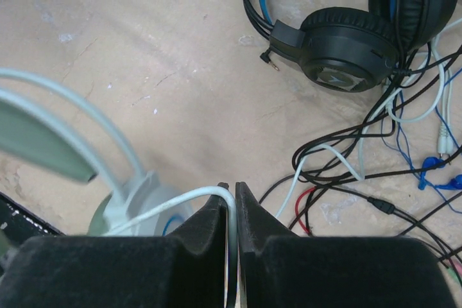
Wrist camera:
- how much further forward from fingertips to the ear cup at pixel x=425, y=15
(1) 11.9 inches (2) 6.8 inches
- (2)
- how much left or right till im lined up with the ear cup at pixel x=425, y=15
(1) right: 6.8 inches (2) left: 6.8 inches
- (1)
